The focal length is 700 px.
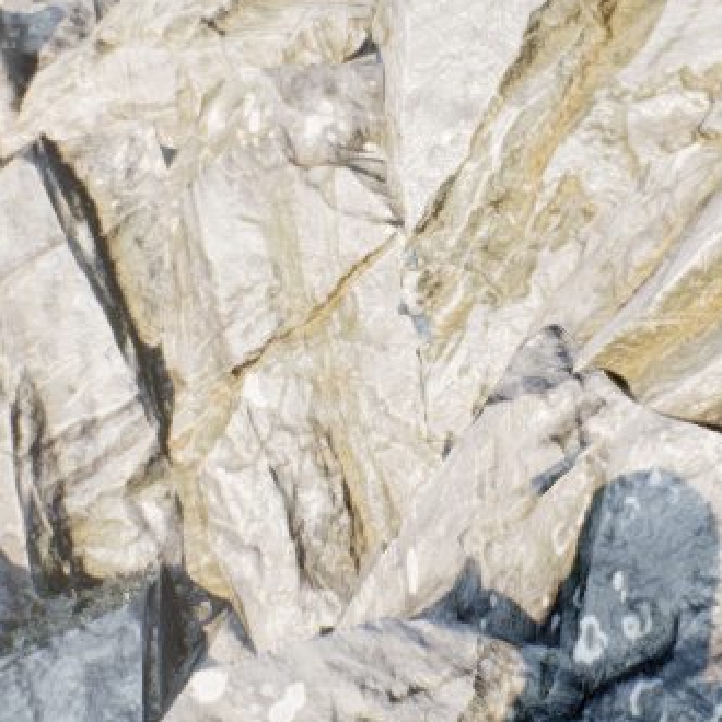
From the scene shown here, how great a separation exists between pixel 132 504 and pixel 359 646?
13.8 meters

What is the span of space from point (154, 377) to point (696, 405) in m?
16.1

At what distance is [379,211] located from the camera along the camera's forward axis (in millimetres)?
14871

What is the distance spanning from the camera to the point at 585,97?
44.9ft

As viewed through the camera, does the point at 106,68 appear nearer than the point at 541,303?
No

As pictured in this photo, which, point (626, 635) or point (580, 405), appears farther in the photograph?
point (580, 405)

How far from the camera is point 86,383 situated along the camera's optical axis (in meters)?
20.7

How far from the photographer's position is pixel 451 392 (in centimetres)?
1327

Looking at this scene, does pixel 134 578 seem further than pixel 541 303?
Yes

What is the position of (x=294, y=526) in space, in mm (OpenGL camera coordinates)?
(-1375, -3478, -16012)

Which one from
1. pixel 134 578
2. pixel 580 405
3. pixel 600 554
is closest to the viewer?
pixel 600 554

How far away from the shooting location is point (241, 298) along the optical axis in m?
17.3

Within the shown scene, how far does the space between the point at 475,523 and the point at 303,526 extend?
21.9ft

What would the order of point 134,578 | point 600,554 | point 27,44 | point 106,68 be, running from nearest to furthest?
point 600,554, point 134,578, point 106,68, point 27,44

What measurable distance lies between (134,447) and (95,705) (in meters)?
6.04

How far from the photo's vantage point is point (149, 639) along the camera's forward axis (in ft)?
61.2

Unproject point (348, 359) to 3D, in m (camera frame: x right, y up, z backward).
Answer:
(-0.21, 0.11, -15.47)

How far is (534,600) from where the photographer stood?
28.3ft

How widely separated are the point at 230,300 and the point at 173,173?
5.94 meters

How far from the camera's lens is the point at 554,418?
30.9 ft

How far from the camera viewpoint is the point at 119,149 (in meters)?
22.0

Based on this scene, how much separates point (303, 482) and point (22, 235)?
12244mm

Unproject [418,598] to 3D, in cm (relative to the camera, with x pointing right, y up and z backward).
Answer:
(90, -338, -1071)
